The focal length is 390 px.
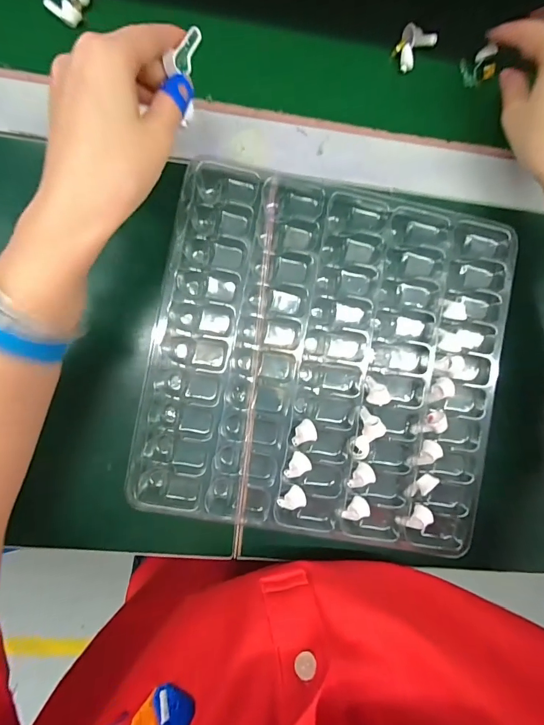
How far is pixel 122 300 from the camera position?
0.34 meters

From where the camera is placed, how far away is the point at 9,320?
0.626 feet

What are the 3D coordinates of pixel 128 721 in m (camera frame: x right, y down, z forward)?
(-0.066, 0.165, 0.178)

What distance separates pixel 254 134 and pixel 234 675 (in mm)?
352

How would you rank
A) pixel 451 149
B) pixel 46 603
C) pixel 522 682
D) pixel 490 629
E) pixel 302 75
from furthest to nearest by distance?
pixel 46 603, pixel 302 75, pixel 451 149, pixel 490 629, pixel 522 682

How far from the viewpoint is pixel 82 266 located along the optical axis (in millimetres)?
200

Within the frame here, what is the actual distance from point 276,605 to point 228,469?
3.81 inches

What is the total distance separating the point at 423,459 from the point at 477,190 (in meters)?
0.23

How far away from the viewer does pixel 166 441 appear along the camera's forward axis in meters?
0.29

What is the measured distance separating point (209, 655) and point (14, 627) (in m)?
0.56

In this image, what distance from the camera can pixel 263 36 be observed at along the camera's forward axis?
16.99 inches

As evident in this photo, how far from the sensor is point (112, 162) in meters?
0.19

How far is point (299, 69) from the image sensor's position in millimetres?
449

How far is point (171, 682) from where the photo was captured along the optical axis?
19.5 centimetres

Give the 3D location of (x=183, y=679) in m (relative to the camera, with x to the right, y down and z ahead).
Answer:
(-0.045, 0.159, 0.195)

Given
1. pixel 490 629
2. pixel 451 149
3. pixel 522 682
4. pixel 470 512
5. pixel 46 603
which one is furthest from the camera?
pixel 46 603

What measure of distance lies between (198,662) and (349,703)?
77mm

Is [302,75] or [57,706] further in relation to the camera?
[302,75]

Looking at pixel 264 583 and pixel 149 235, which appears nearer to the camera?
pixel 264 583

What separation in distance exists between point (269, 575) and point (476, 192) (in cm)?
34.2

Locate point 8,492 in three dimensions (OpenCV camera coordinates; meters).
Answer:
(-0.158, 0.078, 0.233)

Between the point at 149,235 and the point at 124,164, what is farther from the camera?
the point at 149,235

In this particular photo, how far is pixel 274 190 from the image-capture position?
30.5 cm
